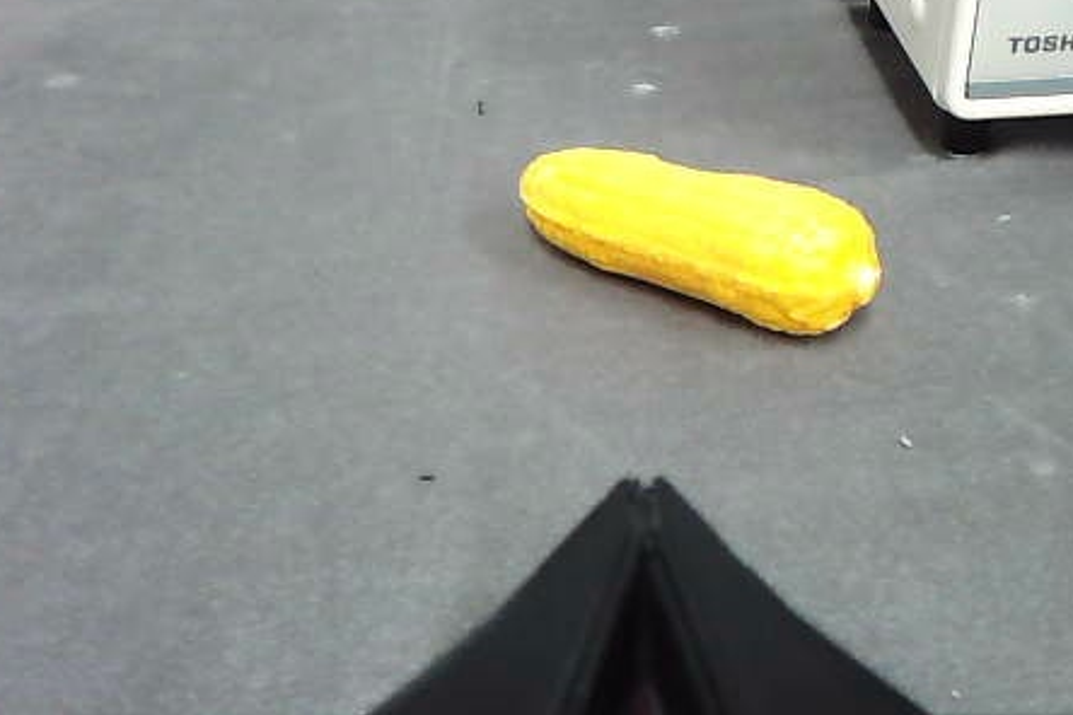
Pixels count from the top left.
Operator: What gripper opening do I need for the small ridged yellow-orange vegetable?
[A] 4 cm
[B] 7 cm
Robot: A
